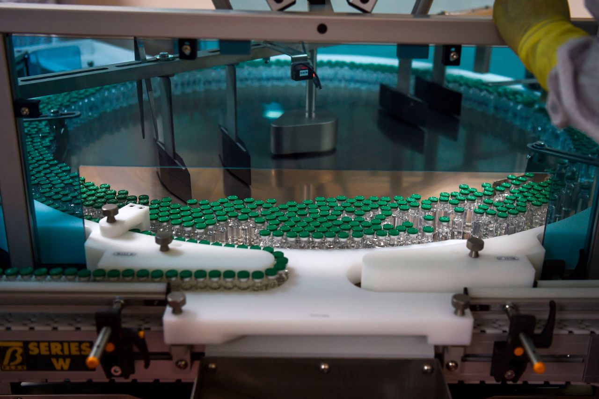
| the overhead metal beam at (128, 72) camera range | 1.4 metres |
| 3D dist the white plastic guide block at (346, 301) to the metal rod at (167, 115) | 0.7 metres |
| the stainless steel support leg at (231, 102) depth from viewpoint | 1.8 metres |
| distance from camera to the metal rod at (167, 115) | 1.6 metres |
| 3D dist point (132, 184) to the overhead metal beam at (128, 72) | 0.2 metres |
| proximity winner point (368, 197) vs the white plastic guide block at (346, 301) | the white plastic guide block at (346, 301) |
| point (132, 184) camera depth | 1.3 metres |
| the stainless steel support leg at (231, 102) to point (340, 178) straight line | 0.5 metres |
